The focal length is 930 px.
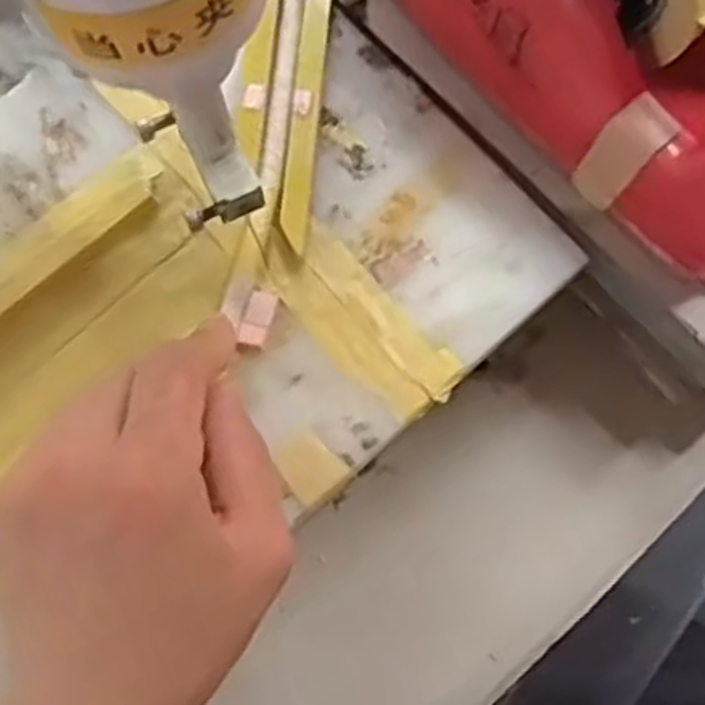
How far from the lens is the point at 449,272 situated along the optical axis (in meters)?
0.344

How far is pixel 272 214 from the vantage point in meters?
0.342

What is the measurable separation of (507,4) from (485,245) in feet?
0.281

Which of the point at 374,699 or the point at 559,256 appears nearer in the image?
the point at 559,256

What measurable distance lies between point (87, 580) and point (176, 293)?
116 mm

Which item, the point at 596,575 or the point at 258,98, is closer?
the point at 258,98

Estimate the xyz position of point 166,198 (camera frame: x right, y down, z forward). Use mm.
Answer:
(-70, -58, 353)

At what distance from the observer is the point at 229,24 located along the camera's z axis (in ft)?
0.665

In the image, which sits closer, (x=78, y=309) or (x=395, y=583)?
(x=78, y=309)

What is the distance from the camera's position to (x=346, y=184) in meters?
0.353

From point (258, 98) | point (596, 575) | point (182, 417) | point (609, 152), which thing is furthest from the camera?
point (596, 575)

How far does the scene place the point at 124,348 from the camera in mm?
339

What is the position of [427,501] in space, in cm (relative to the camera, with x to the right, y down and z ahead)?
(3.2, 6.2, 39.3)

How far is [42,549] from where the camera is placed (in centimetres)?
26.9

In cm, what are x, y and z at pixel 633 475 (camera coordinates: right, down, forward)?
(11.8, 5.2, 39.1)

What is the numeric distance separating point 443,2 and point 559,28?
0.056m

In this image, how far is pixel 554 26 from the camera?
11.57 inches

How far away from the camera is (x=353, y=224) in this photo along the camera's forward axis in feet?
1.147

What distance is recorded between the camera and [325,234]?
0.349 m

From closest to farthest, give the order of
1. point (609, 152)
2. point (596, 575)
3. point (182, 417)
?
point (182, 417) < point (609, 152) < point (596, 575)

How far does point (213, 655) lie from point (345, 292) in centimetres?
13.4

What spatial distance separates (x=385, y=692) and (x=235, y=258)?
7.25 inches

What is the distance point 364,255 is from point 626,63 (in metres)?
0.114
